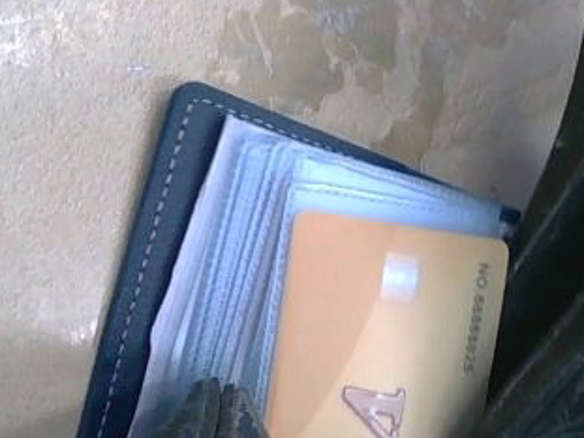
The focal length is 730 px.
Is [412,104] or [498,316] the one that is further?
[412,104]

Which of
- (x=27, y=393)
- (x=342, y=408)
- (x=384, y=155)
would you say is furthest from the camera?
(x=384, y=155)

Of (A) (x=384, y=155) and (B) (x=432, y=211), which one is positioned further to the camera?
(A) (x=384, y=155)

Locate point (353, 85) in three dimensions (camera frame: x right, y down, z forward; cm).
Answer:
(1.5, -3.2, 18.2)

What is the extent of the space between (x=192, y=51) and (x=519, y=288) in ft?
0.29

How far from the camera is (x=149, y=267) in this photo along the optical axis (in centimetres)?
14.4

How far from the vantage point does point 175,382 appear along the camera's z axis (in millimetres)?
144

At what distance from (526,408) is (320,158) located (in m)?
0.07

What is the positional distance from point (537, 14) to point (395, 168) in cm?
7.7

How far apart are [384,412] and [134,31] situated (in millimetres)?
94

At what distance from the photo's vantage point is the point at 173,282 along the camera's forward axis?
0.14 m

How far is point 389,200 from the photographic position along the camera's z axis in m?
0.16

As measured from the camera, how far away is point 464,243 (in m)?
0.16

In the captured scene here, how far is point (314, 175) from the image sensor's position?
0.15 meters

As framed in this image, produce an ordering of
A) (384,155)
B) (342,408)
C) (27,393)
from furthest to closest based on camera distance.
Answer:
(384,155), (342,408), (27,393)

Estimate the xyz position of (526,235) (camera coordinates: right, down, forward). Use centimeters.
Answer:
(5.3, 0.4, 16.9)

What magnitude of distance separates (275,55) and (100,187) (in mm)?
52

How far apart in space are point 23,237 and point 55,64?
1.27 inches

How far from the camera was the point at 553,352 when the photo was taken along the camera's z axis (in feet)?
0.48

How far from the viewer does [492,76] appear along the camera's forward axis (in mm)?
216

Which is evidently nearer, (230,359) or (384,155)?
(230,359)

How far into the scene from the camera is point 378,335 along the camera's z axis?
0.15 meters

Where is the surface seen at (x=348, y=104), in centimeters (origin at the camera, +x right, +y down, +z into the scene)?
(1.3, -2.7, 18.1)
